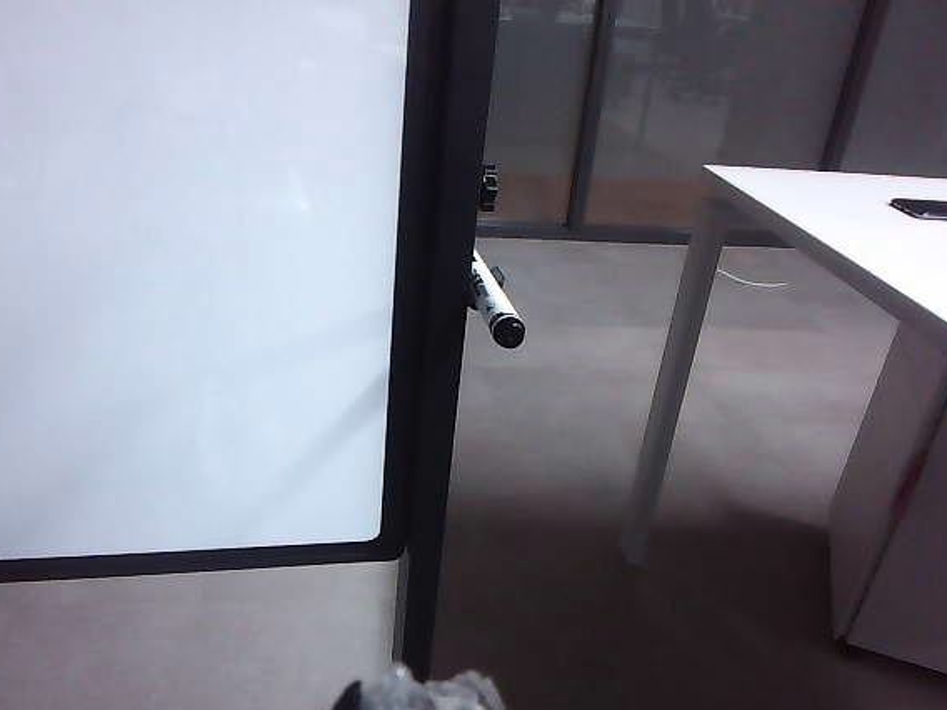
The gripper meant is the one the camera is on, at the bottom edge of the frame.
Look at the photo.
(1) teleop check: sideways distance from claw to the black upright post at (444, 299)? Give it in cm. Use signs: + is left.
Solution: -0.3
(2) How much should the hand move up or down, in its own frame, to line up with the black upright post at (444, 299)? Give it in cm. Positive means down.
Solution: 7.6
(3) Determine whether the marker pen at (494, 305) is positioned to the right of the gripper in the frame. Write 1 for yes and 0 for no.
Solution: 1
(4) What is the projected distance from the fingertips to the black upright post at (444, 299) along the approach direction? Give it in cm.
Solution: 29.0
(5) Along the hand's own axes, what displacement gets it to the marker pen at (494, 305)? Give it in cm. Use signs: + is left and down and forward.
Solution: -2.7, 6.6, 26.1
